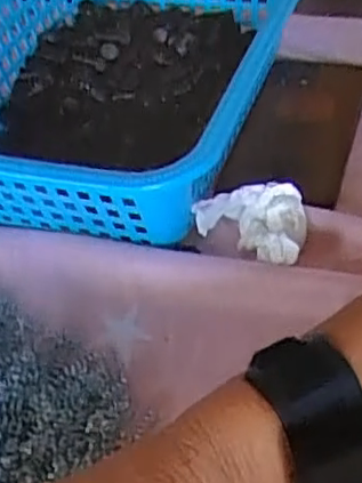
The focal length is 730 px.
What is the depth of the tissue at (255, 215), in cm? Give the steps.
Opposite edges: (195, 223), (307, 223)
Actual size ≈ 6.4 cm
Apparent size = 307 - 195 = 112 px
Depth = focal length · actual size / apparent size = 730 · 6.4 / 112 = 41.7 cm
